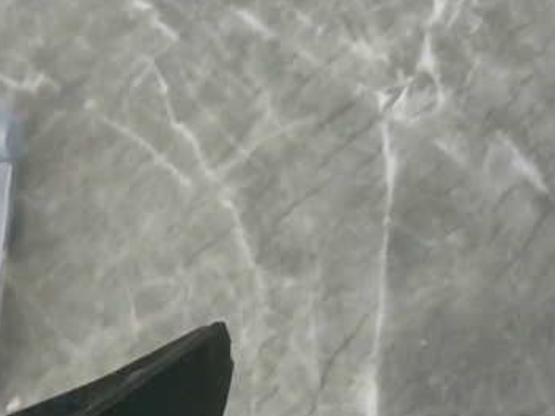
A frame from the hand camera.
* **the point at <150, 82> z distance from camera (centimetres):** 31.8
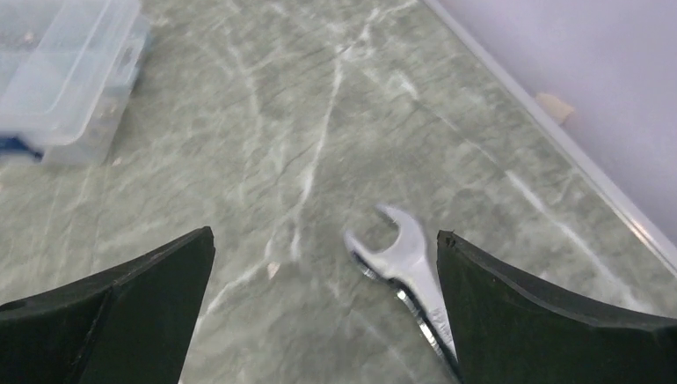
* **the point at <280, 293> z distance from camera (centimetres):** 20.9
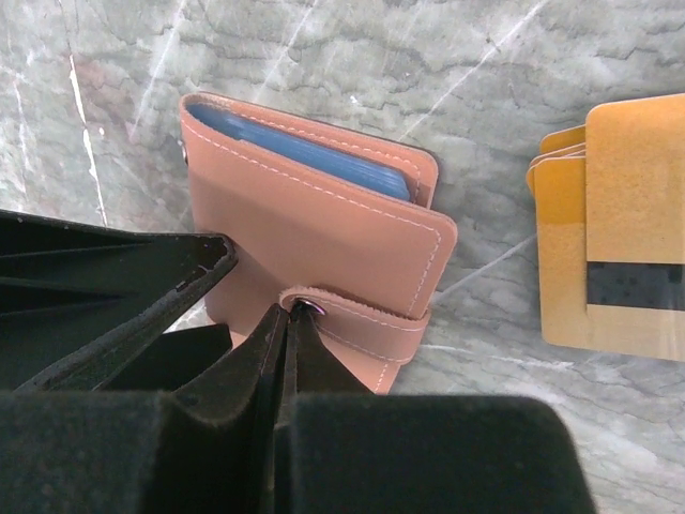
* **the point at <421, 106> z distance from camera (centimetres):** 10.5
